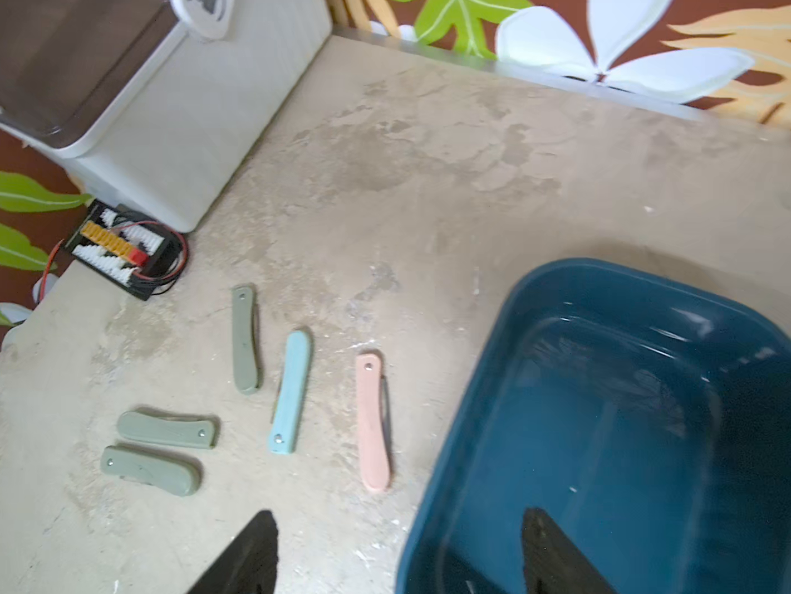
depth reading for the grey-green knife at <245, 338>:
34.2 centimeters
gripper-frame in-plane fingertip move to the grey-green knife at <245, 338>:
left: 13.9 centimeters; down: 7.9 centimeters
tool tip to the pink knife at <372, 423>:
19.9 centimeters
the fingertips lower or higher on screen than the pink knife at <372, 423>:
lower
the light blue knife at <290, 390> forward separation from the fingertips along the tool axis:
19.5 centimeters
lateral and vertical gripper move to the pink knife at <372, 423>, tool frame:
left: 2.0 centimeters; down: 11.0 centimeters
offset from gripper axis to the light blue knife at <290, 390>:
left: 9.1 centimeters; down: 10.4 centimeters
